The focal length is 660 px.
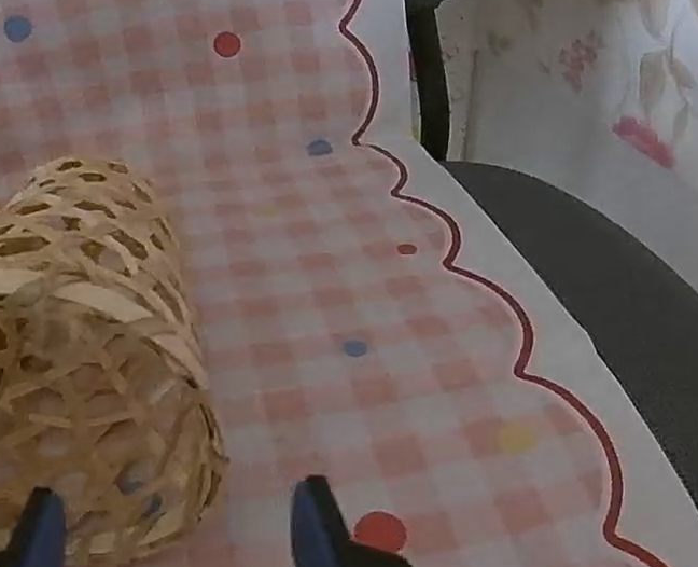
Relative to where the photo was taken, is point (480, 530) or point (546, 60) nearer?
point (480, 530)

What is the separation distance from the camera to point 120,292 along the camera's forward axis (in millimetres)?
141

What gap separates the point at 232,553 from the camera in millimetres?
170

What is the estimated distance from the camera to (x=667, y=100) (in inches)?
19.53

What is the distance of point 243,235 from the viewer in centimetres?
31.0

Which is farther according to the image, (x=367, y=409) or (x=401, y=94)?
(x=401, y=94)

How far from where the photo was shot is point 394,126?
15.77 inches

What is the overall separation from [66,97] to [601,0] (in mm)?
454

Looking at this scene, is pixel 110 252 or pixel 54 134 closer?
pixel 110 252

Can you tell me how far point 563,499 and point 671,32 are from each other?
0.435m

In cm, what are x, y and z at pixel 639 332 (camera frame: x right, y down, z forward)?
(12.0, 1.7, 25.2)

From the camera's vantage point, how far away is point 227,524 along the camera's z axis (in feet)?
0.585

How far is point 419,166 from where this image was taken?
14.65 inches

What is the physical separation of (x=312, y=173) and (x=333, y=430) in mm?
191

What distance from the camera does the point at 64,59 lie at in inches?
13.06

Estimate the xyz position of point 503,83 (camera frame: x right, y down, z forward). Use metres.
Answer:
(0.176, -0.214, 0.689)

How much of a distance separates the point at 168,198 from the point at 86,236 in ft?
0.620

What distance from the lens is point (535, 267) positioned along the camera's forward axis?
28.7cm

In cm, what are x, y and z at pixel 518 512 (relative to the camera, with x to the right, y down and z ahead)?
(5.3, 6.5, 18.6)

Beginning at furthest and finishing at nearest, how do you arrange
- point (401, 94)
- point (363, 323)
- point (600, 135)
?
point (600, 135), point (401, 94), point (363, 323)

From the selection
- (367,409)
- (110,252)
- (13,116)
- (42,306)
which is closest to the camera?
(42,306)

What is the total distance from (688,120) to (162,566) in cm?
50.5

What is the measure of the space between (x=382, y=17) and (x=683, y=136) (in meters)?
0.287
